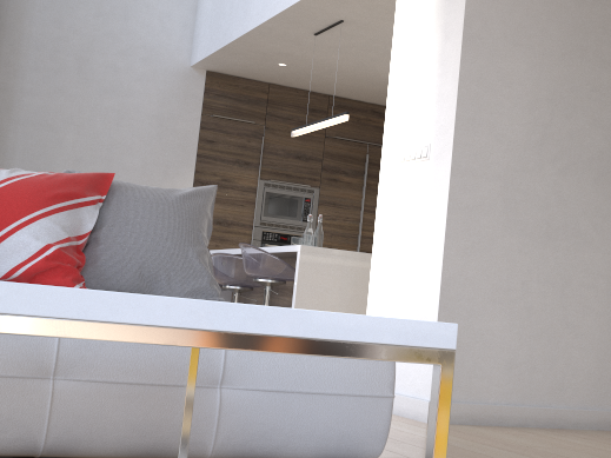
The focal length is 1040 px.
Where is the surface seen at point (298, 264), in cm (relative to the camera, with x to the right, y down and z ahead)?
(-4, 21, 640)

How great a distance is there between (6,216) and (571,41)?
10.0 ft

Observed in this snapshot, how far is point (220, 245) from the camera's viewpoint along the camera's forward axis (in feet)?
30.8

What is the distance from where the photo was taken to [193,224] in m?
3.47

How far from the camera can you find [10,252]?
312 cm

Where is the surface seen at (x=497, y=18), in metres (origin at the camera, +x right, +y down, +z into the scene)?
(0.92, -1.01, 4.93)

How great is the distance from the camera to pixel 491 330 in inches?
191

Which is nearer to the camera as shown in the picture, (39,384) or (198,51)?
(39,384)

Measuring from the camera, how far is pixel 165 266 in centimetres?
335

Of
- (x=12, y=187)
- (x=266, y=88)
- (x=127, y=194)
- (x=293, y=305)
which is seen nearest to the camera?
(x=12, y=187)

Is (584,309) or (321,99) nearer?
(584,309)

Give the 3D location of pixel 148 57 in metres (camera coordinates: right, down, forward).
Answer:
(-1.35, -1.49, 9.21)

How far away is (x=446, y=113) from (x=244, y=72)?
4.65 m

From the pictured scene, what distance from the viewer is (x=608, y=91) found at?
5.17 meters

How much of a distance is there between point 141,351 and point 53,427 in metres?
0.27

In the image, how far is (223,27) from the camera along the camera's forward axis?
8.55 metres

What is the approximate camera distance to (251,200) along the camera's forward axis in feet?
31.2

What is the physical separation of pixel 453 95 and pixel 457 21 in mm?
368

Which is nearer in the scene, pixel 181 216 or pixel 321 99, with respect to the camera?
pixel 181 216

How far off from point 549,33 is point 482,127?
0.63 meters

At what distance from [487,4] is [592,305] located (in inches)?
61.8

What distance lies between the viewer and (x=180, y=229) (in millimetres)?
3418

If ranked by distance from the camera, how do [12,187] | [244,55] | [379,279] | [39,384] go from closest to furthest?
[39,384] → [12,187] → [379,279] → [244,55]
